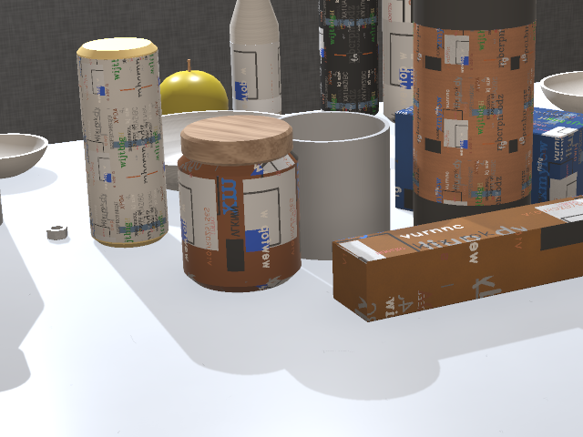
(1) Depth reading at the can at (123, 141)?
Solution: 0.88 m
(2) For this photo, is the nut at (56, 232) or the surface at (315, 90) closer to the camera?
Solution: the nut at (56, 232)
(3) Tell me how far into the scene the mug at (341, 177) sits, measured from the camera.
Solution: 0.86 m
